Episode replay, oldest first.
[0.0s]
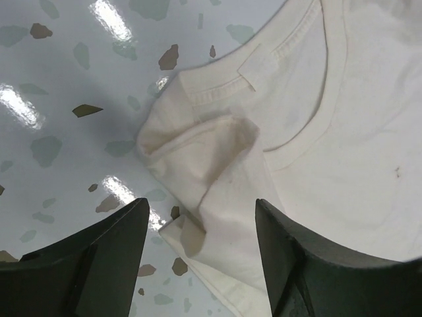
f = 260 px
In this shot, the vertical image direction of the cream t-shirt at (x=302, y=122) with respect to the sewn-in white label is down.
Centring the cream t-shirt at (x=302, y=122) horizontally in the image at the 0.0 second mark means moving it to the left.
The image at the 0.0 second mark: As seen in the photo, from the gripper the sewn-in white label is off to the right.
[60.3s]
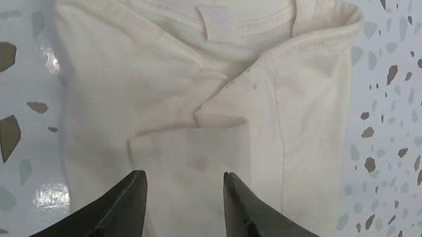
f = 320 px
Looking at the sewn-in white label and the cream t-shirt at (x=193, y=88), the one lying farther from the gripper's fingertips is the sewn-in white label.
